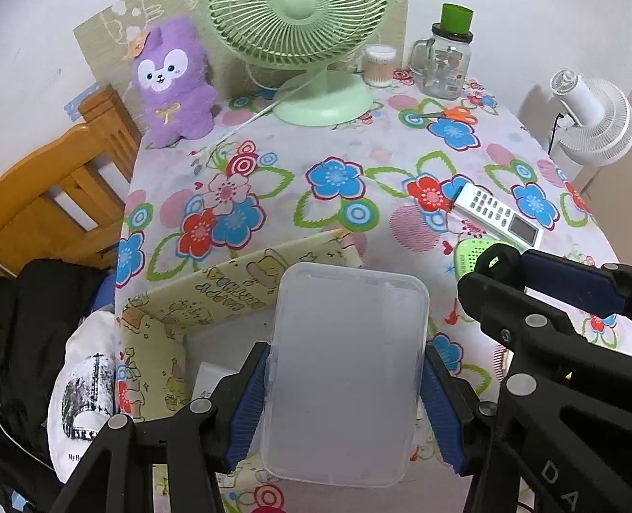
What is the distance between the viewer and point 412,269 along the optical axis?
30.4cm

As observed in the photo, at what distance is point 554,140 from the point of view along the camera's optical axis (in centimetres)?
57.4

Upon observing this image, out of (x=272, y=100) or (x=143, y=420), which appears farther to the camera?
(x=272, y=100)

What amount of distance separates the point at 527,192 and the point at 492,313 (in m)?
0.373

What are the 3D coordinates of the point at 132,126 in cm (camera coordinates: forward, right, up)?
(46.1, -36.5, 25.7)

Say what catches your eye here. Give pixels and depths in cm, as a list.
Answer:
- yellow cartoon-print box (224, 302): 24.4 cm
- frosted plastic case (347, 370): 9.8 cm

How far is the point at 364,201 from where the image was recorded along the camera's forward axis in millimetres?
353

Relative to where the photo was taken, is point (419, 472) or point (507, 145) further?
point (507, 145)

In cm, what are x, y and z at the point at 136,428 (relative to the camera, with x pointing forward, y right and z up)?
(6.7, -5.6, -5.1)

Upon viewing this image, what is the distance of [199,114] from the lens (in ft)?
1.384

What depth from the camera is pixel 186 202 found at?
15.11 inches

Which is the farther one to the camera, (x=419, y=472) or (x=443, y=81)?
(x=443, y=81)

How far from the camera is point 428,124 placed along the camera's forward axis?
0.422 metres

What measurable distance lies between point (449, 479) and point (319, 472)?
208 mm

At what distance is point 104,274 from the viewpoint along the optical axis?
716 millimetres

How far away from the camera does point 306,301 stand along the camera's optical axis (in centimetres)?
10.7

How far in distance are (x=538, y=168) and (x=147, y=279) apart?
0.597m

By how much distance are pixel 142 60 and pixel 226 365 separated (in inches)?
18.55
